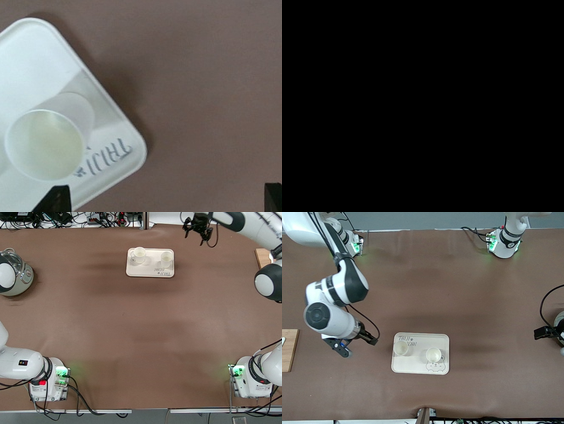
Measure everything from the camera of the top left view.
From the fingertips, the distance to the tray at (26, 55) comes to 0.28 m.
